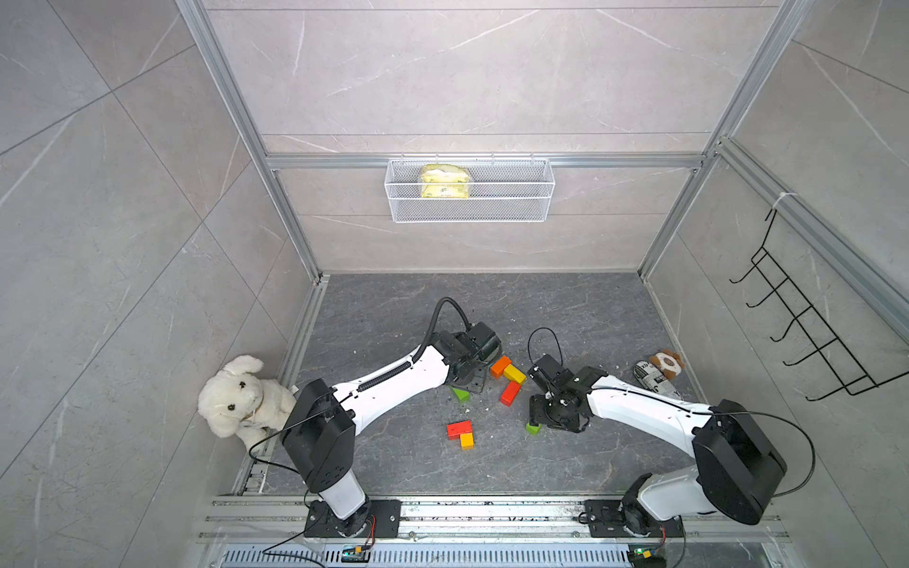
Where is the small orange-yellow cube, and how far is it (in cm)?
(467, 441), 83.6 cm
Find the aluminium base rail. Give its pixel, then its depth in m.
(248, 532), 0.736 m
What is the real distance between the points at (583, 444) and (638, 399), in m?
0.37
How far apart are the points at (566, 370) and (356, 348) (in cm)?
63.0
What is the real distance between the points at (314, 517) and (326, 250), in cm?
80.9
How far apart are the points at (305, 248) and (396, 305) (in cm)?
36.5
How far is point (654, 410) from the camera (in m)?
0.52
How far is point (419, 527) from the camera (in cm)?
74.8
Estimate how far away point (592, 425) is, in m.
0.89
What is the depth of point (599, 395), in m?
0.58
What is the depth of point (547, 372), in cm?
69.7
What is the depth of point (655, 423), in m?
0.51
